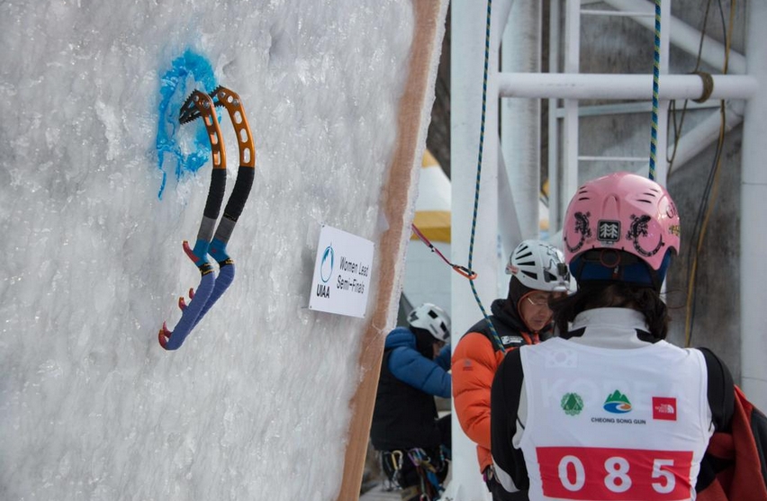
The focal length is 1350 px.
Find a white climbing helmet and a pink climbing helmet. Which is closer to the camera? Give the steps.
White climbing helmet: pixel (539, 266), depth: about 474.0 cm
Pink climbing helmet: pixel (620, 229), depth: about 299.1 cm
Depths: 299.1 < 474.0
Closer to the camera: pink climbing helmet
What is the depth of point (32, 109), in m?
1.970
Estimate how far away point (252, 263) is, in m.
2.525
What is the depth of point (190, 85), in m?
2.251
